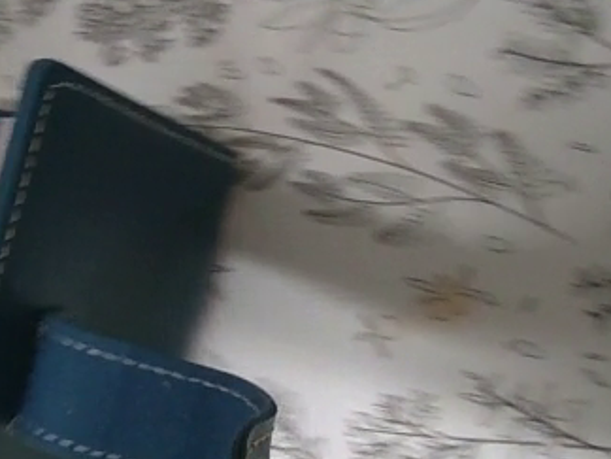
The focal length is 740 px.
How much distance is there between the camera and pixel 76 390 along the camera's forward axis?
0.12 metres

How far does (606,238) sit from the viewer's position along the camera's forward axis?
0.16 meters

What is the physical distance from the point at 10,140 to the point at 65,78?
0.01 metres

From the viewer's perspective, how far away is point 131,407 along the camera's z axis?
11.3cm

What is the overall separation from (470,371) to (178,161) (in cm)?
7.9

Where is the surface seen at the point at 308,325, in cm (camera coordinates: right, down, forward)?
(0.0, 2.3, 17.8)

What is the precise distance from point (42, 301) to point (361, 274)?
0.08m

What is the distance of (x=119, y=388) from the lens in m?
0.11

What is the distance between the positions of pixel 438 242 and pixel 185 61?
81mm

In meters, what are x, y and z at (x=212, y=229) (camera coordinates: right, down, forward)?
(-0.023, 0.000, 0.181)

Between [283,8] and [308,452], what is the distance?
0.11 m

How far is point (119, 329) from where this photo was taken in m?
0.15

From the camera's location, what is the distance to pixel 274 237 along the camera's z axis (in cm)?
18.3

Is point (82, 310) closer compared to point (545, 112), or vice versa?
point (82, 310)

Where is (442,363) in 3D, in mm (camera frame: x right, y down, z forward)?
(30, 30, 169)

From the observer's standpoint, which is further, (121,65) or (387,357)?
(121,65)

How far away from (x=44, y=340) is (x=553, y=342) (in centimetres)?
10.6

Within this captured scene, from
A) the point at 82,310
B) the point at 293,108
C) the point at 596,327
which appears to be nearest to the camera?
the point at 82,310

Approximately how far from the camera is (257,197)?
185 mm

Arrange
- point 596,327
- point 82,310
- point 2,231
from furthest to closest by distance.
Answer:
point 596,327 > point 82,310 > point 2,231

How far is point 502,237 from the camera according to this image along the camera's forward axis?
0.550 feet

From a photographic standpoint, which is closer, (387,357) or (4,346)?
(4,346)

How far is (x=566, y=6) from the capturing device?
16.8 centimetres
